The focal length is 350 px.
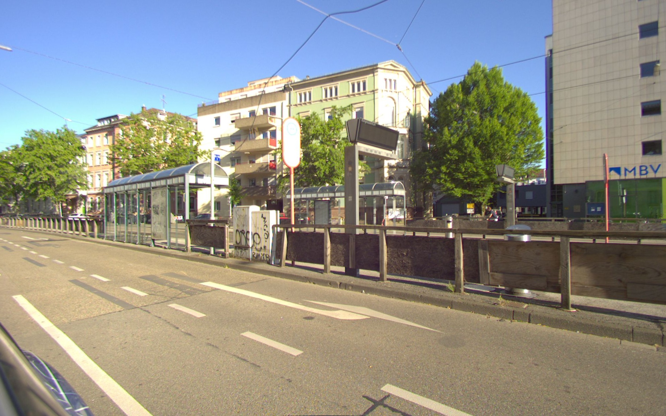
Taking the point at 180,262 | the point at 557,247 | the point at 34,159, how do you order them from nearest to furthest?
the point at 557,247 < the point at 180,262 < the point at 34,159

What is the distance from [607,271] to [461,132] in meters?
34.0

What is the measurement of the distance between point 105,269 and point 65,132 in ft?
205

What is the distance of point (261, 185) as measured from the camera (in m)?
42.5

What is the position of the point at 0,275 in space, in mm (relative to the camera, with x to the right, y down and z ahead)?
(-7988, 1627, 8442)

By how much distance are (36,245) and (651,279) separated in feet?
69.1

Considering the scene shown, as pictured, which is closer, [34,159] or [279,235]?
[279,235]

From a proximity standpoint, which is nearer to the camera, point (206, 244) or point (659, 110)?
point (206, 244)

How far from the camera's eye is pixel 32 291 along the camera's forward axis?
262 inches

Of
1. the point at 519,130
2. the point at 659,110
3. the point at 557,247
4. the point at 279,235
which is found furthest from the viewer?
the point at 659,110

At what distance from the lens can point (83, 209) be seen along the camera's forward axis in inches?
2440

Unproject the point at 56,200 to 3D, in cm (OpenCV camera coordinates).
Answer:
(-4366, -91, 5563)

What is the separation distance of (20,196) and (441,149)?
70546 mm

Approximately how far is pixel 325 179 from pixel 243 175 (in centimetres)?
1466

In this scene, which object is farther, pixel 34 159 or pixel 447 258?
pixel 34 159

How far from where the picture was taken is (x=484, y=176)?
29240 millimetres

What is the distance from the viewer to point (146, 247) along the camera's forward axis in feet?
44.7

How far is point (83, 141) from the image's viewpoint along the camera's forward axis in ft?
204

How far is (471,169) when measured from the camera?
28805mm

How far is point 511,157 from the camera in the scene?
2870cm

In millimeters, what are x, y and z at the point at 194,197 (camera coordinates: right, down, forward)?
(-23538, -1677, 61096)

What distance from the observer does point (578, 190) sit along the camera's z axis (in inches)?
1288

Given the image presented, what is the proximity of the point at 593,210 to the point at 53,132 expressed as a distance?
240ft
